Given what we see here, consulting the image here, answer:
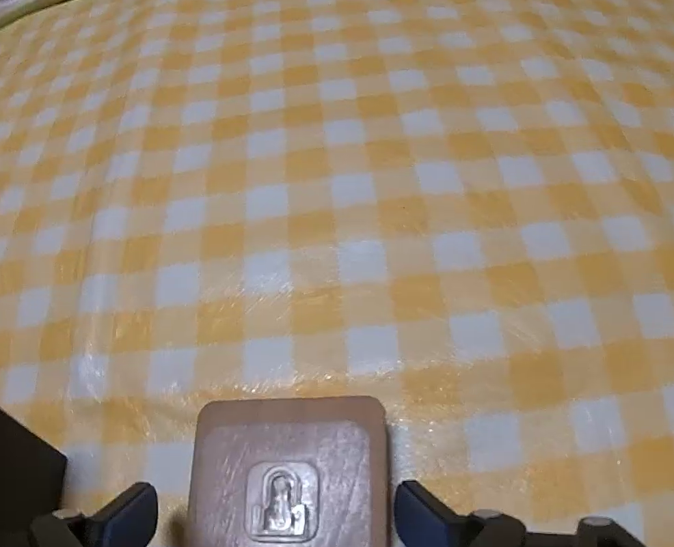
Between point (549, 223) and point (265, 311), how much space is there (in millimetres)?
125

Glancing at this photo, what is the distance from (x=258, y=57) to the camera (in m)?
0.301

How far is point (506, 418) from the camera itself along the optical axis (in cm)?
16.2

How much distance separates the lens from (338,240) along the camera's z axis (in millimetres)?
212

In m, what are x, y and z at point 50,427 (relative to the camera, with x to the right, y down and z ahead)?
(-0.118, 0.060, 0.178)

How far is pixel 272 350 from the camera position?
187 mm

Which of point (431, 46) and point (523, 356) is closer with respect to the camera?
point (523, 356)

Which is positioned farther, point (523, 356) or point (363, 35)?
point (363, 35)

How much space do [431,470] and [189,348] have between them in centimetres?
10.3

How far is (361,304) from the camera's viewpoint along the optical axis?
0.636 ft

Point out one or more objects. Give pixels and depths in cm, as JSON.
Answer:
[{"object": "small metal relief", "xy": [287, 506], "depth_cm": 12.0}]

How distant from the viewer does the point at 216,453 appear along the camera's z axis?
13.1 cm

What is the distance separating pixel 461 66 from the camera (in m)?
0.273

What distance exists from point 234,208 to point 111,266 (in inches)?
2.46

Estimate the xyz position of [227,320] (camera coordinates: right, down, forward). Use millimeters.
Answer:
(-43, 18, 197)

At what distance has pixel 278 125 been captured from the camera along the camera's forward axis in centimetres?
25.9

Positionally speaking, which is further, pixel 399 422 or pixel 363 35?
pixel 363 35

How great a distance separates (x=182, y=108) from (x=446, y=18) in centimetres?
18.0
